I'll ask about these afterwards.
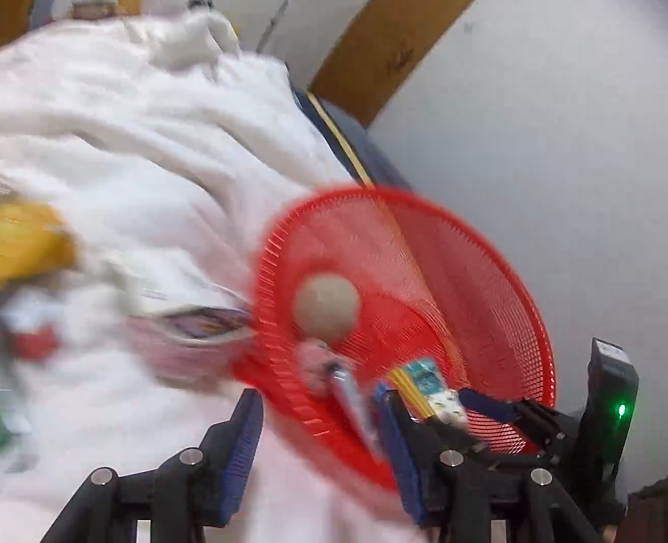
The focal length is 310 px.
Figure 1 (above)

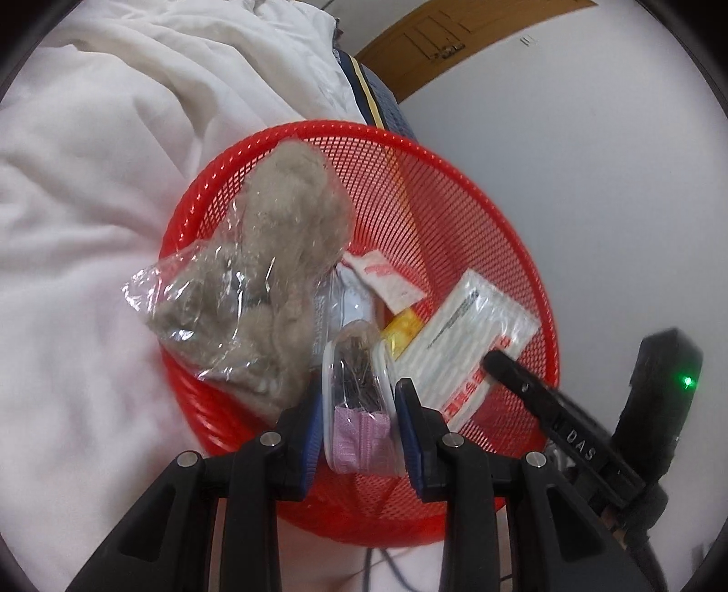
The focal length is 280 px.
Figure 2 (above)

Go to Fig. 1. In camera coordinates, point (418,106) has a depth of 1.530 metres.
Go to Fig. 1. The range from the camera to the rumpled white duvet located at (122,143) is 0.256 metres.
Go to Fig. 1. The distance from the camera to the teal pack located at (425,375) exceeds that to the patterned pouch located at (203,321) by 0.127 metres.
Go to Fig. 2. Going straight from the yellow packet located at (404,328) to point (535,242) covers 1.094 metres.
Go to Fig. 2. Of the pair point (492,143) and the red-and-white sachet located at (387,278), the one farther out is point (492,143).
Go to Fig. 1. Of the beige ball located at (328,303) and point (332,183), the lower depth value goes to the beige ball located at (328,303).
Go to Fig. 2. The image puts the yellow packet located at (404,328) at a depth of 0.223 metres.
